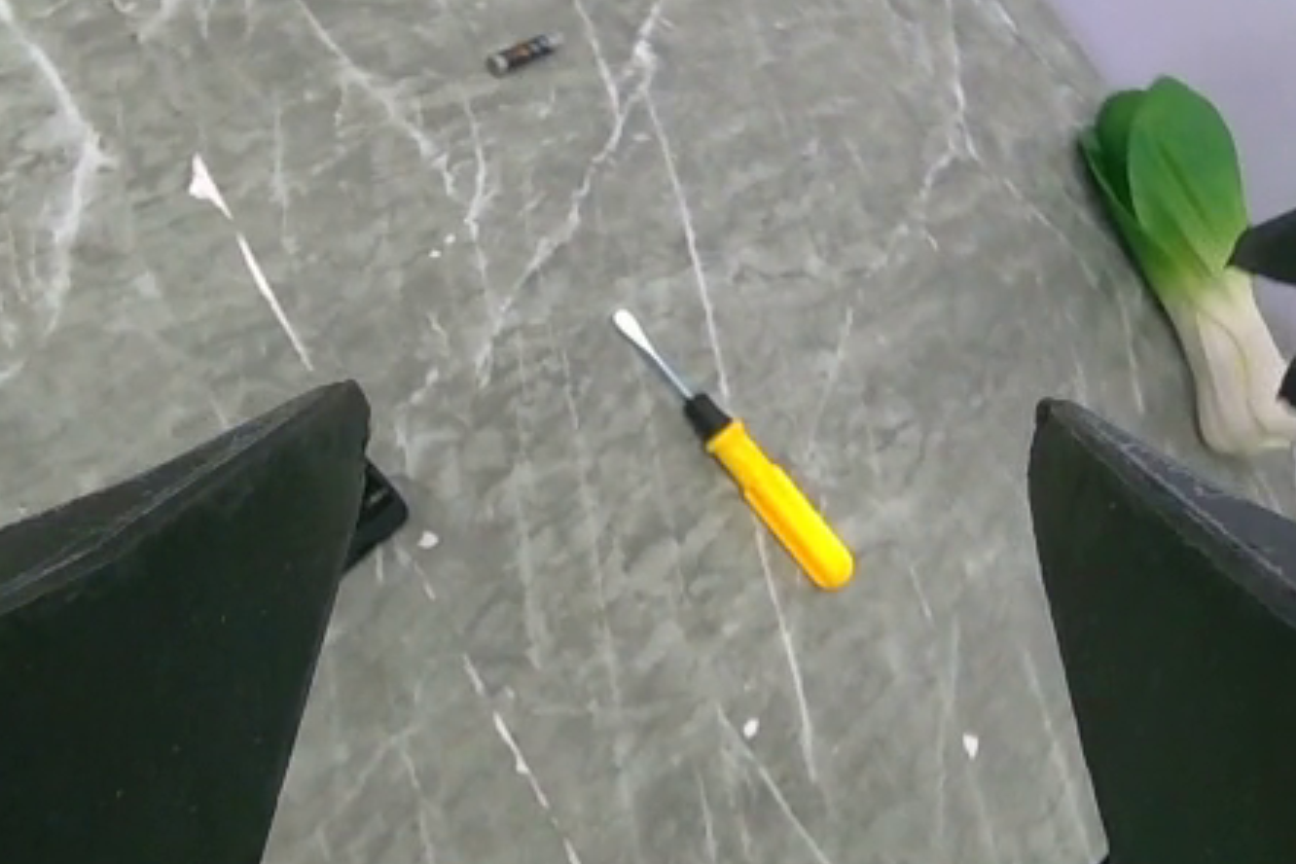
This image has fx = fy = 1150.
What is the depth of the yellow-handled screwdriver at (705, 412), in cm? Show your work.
True size ≈ 15.0 cm
Edges: (622, 310), (843, 582)
Size in pixels = √((843 − 622)² + (582 − 310)²) = 350 px
Depth = focal length × true size / size in pixels = 1150 × 15.0 / 350 = 49.3 cm
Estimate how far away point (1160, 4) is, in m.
0.802
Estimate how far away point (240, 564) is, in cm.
11.3
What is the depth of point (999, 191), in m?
0.682
